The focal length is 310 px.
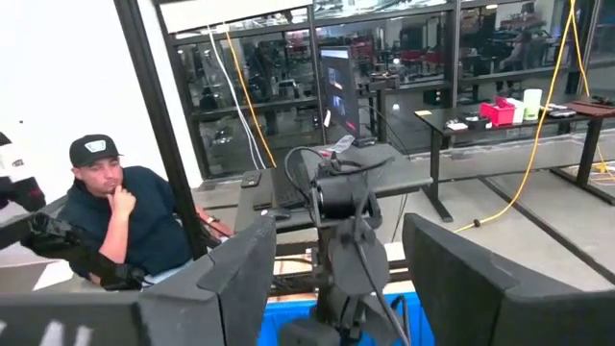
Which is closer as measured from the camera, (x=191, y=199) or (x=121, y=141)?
(x=191, y=199)

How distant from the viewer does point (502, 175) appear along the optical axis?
3.324m

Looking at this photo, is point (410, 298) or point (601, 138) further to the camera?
point (601, 138)

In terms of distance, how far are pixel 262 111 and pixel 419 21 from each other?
6.981 feet

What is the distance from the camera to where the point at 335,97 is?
137.6 centimetres

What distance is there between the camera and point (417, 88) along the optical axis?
3.785m

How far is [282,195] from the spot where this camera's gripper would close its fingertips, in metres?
1.245

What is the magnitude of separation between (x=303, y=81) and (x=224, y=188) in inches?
63.31

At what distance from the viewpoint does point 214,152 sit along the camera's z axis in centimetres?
400.8

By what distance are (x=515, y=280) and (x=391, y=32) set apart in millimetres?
4052

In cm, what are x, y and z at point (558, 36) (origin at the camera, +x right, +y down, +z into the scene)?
(288.5, -161.5, 362.7)

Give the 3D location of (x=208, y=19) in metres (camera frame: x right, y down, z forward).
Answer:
(-1.150, -1.666, 3.357)

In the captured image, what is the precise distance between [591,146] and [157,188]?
355.5 cm

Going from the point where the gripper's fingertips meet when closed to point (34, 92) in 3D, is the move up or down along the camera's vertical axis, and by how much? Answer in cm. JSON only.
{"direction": "up", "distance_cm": 66.3}

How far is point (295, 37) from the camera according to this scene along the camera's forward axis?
3.610 meters

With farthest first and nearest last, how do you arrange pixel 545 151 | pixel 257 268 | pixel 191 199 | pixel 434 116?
1. pixel 545 151
2. pixel 434 116
3. pixel 191 199
4. pixel 257 268

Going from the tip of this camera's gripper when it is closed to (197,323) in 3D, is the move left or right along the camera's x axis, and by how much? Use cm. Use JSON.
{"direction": "left", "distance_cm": 2.9}

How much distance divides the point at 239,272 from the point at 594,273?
2676mm

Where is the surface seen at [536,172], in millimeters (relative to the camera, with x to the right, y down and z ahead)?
(2379, -6, 3292)

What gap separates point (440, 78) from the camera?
12.492 feet

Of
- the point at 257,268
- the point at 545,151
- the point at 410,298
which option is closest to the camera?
the point at 257,268

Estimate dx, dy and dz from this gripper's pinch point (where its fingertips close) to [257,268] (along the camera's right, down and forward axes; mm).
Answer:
(-25, 6, -29)

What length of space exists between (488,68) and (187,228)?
13.344ft

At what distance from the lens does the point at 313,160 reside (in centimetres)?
151.5

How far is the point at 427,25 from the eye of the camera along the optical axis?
3.613m

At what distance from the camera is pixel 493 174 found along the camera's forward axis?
3.347 m

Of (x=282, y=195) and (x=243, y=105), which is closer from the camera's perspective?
(x=282, y=195)
